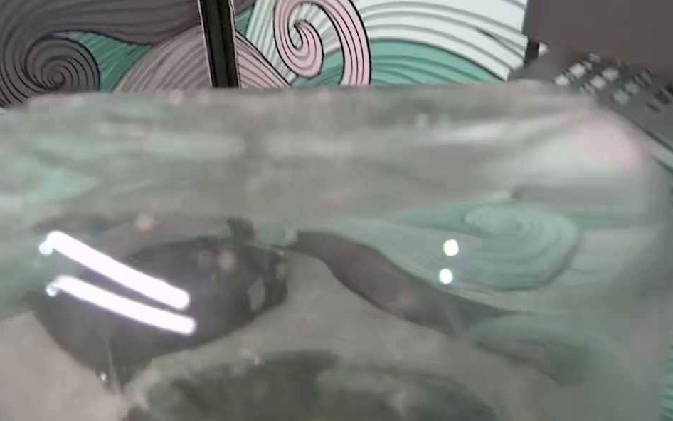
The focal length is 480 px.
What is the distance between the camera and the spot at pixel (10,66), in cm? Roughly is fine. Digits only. 51
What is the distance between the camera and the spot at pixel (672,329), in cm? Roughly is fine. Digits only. 41
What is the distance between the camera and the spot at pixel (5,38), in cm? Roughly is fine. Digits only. 50
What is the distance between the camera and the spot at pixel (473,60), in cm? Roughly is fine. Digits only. 44
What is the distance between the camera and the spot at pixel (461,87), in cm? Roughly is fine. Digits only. 35
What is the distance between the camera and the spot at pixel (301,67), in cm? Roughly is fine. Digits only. 59
